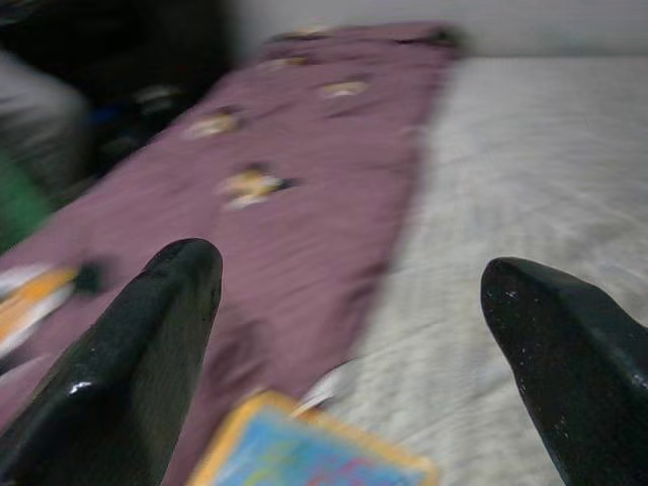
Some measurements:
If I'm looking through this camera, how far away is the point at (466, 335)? Maybe 47 centimetres.
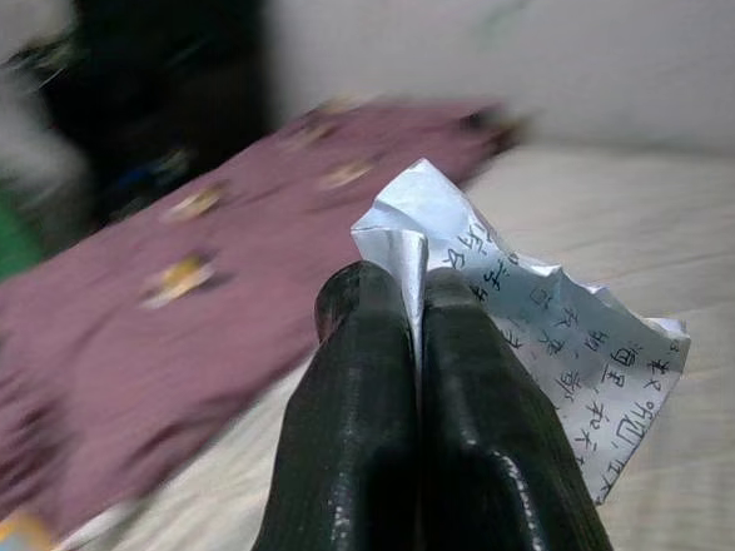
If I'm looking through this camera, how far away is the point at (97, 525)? Maybe 47 centimetres.
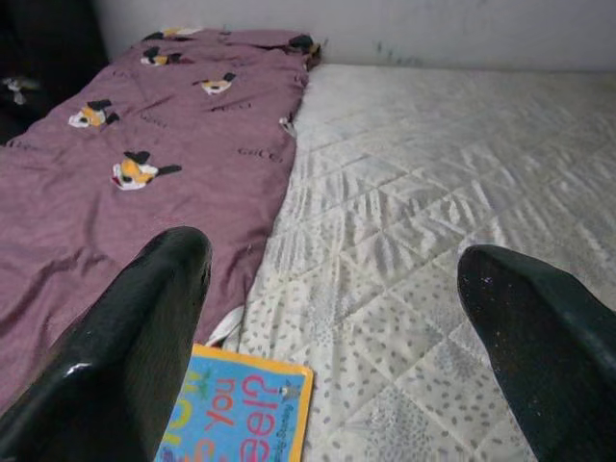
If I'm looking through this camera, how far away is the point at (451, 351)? Maybe 47 centimetres.
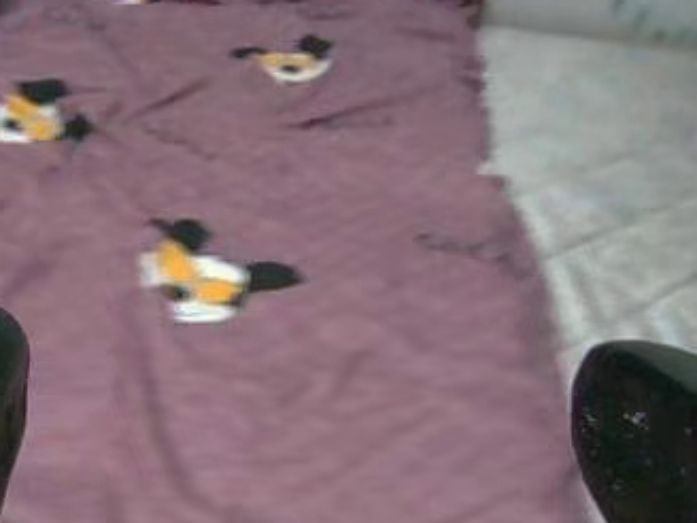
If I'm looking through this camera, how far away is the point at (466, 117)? Maybe 99 centimetres.
